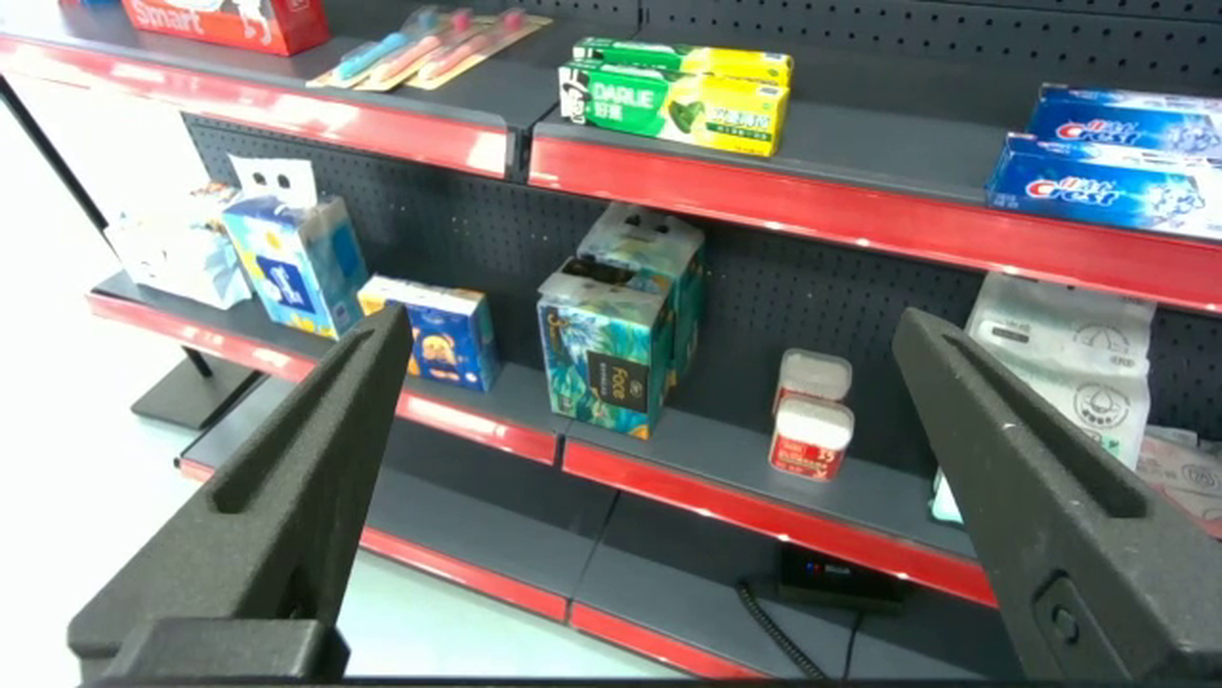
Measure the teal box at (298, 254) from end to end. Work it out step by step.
Actual size ≈ 18.1 cm
Opposite edges: (281, 203), (325, 335)
Apparent size = √((325 - 281)² + (335 - 203)²) = 139 px
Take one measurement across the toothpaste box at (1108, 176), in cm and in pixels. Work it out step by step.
Actual size ≈ 4.7 cm
Opposite edges: (1102, 222), (1113, 146)
Apparent size = √((1113 - 1102)² + (222 - 146)²) = 77 px
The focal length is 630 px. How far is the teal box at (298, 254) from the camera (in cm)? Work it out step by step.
Depth = focal length × actual size / apparent size = 630 × 18.1 / 139 = 82.0 cm
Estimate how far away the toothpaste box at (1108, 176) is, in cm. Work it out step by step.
Depth = focal length × actual size / apparent size = 630 × 4.7 / 77 = 38.5 cm
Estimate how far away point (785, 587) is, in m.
0.950
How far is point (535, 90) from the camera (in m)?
0.559
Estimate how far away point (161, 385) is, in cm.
135.6
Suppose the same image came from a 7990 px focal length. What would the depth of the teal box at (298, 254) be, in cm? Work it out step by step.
Depth = focal length × actual size / apparent size = 7990 × 18.1 / 139 = 1040.4 cm
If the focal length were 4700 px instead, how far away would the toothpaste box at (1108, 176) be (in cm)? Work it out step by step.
Depth = focal length × actual size / apparent size = 4700 × 4.7 / 77 = 286.9 cm
